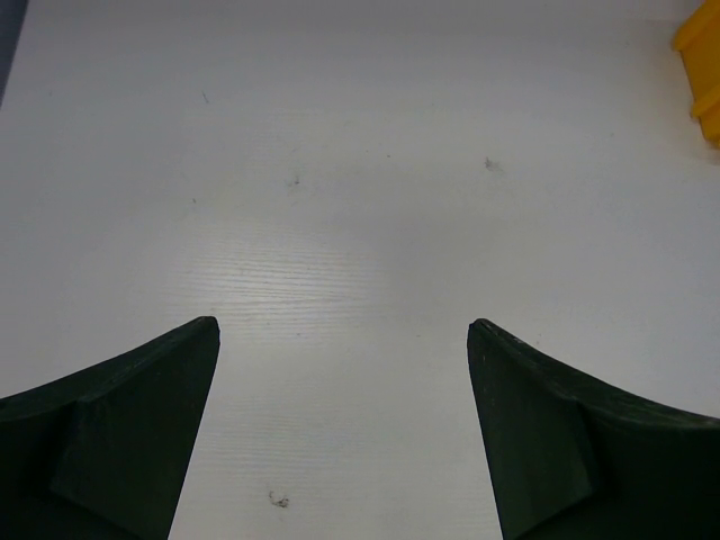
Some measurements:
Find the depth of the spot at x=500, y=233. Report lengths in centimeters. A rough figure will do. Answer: It's 41 cm away.
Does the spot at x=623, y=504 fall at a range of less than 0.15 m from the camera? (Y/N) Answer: Y
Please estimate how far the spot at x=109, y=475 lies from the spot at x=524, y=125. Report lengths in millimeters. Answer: Roughly 474 mm in a straight line.
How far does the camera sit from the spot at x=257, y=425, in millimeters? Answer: About 349 mm from the camera.
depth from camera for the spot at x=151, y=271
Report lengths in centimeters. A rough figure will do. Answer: Close to 38 cm.
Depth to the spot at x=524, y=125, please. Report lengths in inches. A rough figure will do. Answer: That's 18 in.
